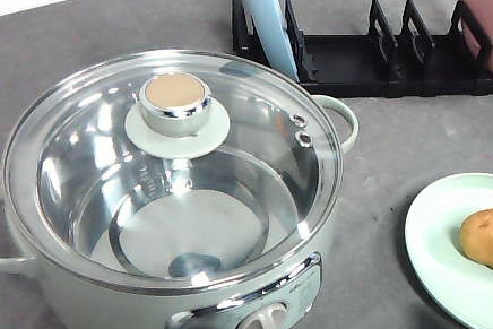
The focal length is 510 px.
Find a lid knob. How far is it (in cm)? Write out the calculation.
Position in the image: (175, 100)
Opposite edges: (140, 105), (209, 105)
Span in pixels = 209 - 140 = 69 px
True span ≈ 4.4 cm
Depth = focal length * true span / span in pixels = 510 * 4.4 / 69 = 32.5 cm
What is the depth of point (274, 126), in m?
0.468
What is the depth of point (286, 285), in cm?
35.1
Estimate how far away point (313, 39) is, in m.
0.719
